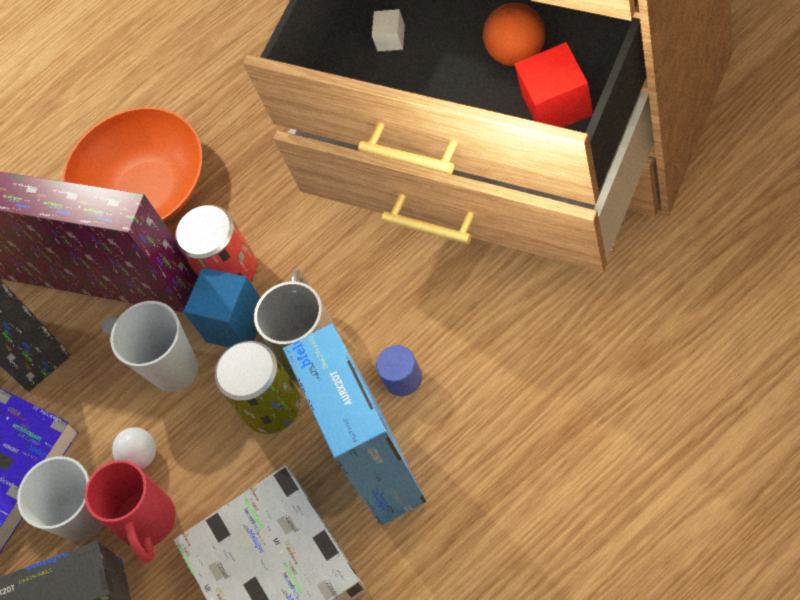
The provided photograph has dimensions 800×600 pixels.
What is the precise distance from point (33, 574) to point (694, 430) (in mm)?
757

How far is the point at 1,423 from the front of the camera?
1817 mm

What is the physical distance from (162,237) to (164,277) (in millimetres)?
52

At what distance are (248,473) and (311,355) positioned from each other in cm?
25.5

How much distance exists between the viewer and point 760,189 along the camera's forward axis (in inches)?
70.05

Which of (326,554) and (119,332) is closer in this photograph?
(326,554)

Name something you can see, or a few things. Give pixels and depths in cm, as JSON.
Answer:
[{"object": "block", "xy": [388, 30], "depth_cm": 163.1}, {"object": "can", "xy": [258, 387], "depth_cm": 167.4}]

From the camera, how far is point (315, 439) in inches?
68.99

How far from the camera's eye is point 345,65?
1.659 meters

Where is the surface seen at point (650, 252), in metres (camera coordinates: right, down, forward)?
(0.299, -0.057, 1.772)

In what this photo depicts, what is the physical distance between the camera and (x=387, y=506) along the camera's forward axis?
1.651m

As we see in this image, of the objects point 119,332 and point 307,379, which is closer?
point 307,379

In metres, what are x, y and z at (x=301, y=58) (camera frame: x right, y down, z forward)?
(-0.109, -0.267, 1.641)

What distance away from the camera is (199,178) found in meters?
1.963

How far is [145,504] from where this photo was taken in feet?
5.461

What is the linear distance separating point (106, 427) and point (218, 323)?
0.200 metres

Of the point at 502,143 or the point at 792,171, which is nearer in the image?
the point at 502,143

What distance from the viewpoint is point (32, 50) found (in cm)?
213.0
